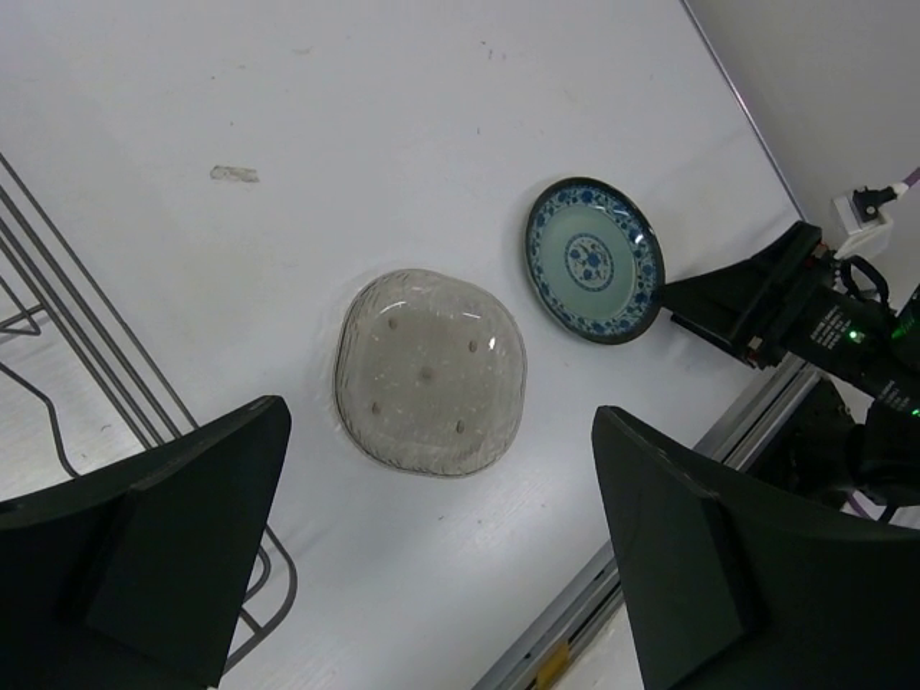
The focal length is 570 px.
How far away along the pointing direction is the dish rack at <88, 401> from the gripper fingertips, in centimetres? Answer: ~9.6 cm.
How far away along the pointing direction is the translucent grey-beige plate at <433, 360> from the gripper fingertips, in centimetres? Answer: ~17.8 cm.
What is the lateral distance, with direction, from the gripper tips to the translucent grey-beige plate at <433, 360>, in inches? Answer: 0.6 in to the left.
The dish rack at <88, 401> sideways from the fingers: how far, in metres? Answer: 0.207 m to the left.
